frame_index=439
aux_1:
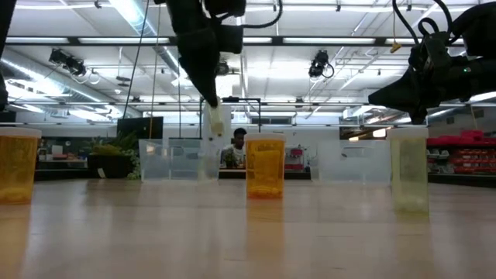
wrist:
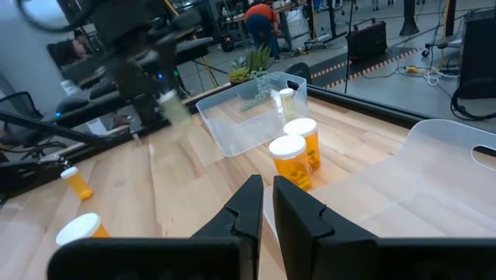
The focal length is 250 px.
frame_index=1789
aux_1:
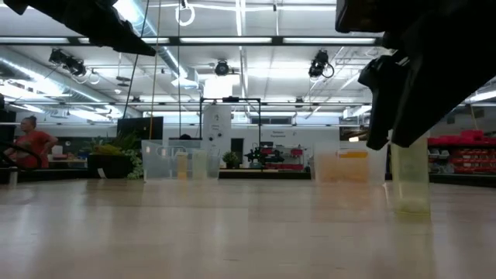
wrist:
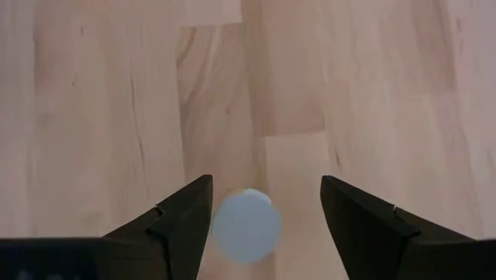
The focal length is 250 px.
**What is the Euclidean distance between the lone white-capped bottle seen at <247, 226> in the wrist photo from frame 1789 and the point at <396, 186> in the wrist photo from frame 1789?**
Approx. 11 cm.

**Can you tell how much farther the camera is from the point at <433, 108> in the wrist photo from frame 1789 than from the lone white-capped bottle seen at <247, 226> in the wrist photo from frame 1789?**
Approx. 7 cm.

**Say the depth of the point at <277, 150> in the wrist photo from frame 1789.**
Approx. 15 cm.

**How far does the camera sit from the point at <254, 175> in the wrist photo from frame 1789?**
Approx. 15 cm.

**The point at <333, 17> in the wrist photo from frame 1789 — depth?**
Approx. 17 cm.

